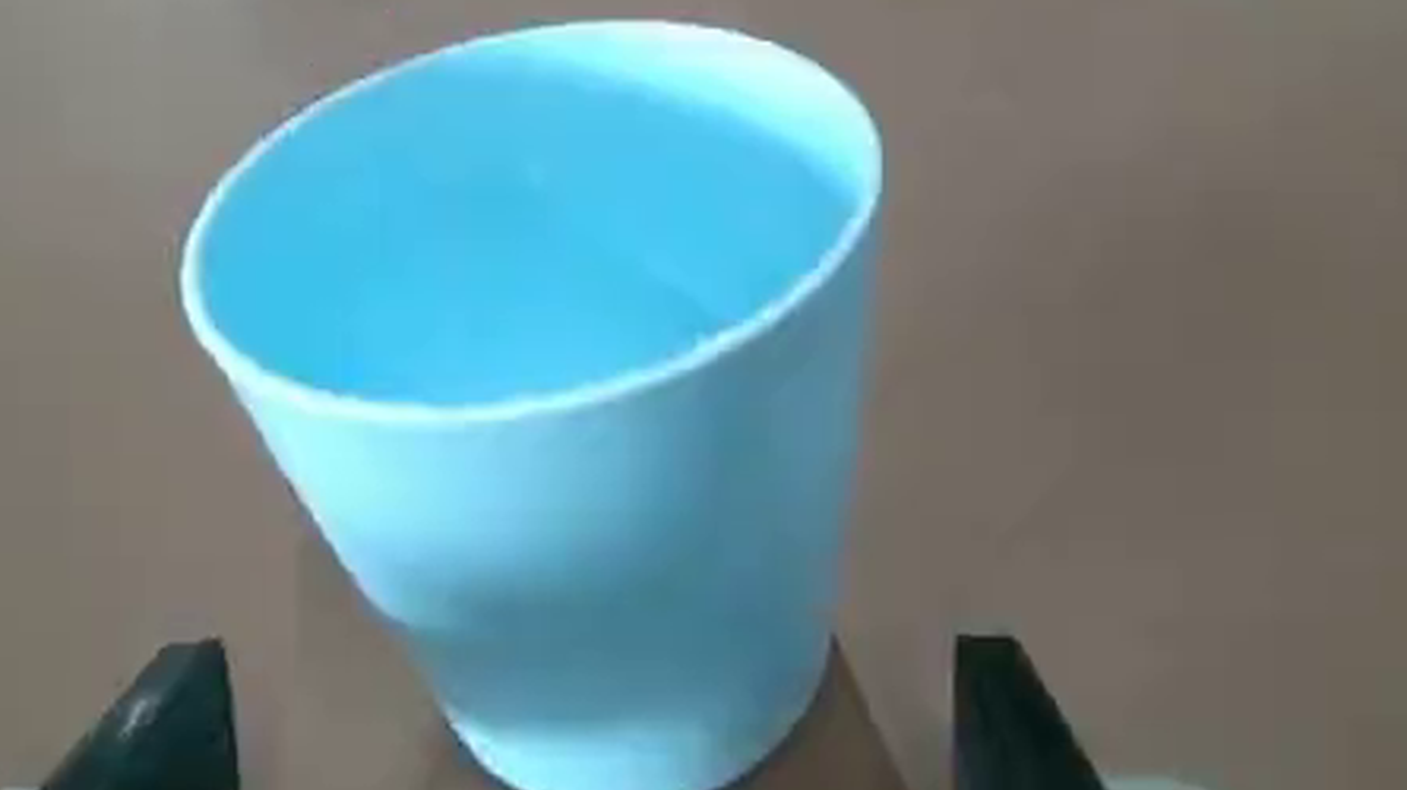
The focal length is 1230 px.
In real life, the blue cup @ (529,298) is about 97 millimeters long.
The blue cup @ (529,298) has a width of 66 millimeters.
